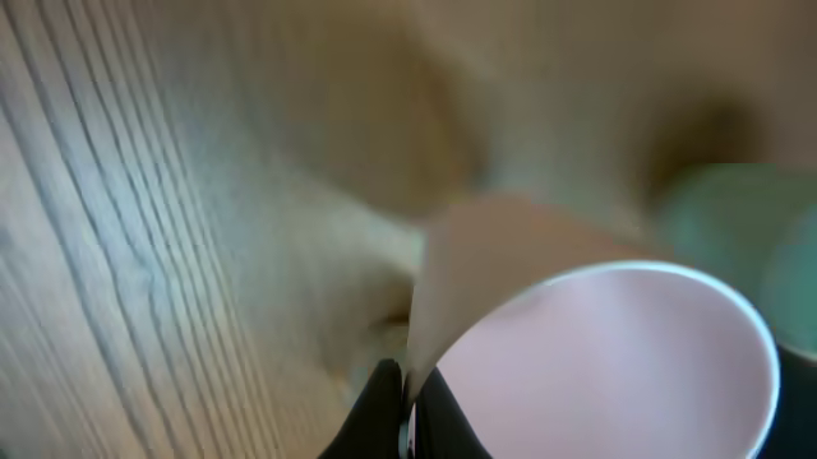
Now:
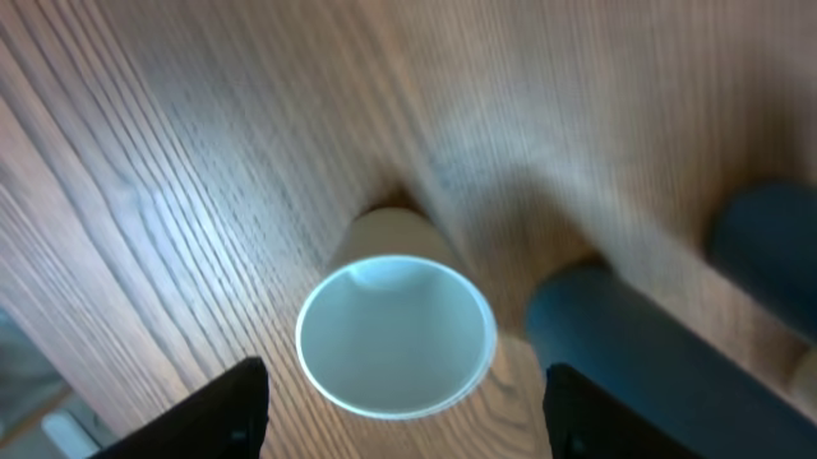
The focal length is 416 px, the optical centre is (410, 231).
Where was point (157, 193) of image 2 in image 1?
[173, 277]
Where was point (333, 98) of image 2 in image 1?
[380, 215]
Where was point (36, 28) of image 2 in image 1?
[85, 103]
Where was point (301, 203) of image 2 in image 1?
[324, 306]
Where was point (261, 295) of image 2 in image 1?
[260, 387]
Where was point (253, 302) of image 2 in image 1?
[250, 394]
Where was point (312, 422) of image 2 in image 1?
out of view
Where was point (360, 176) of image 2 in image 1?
[389, 289]
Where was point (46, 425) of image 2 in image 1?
out of view
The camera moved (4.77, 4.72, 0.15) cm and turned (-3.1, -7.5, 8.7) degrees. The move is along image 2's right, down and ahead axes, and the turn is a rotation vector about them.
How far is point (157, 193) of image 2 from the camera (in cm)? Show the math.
Same point in image 1: (173, 277)
Lens distortion: small
With the camera's turn undone = (173, 277) rotated by (3.1, 7.5, -8.7) degrees = (249, 281)
Parallax in x = 249 - 157 = 92 px
Pixels from centre = 249 - 410 = -161 px
Depth = (focal length * move right - pixels from centre * move ahead) / parallax = (416 * 4.77 - (-161) * 0.15) / 92 = (1984.32 - (-24.15)) / 92 = 2008.47 / 92 = 21.8 cm
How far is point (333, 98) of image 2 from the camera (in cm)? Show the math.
Same point in image 1: (380, 215)
Lens distortion: small
With the camera's turn undone = (380, 215) rotated by (3.1, 7.5, -8.7) degrees = (431, 193)
Parallax in x = 431 - 333 = 98 px
Pixels from centre = 431 - 410 = 21 px
Depth = (focal length * move right - pixels from centre * move ahead) / parallax = (416 * 4.77 - 21 * 0.15) / 98 = (1984.32 - 3.15) / 98 = 1981.17 / 98 = 20.2 cm
